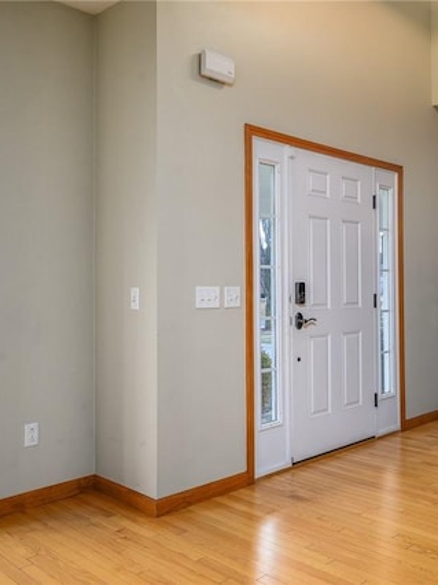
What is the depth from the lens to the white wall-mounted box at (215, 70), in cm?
318.9
